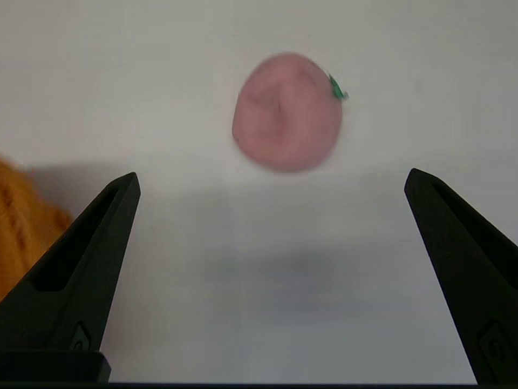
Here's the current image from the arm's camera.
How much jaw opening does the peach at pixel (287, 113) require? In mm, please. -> The breadth of the peach at pixel (287, 113) is about 79 mm.
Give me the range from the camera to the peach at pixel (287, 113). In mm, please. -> The peach at pixel (287, 113) sits 247 mm from the camera.
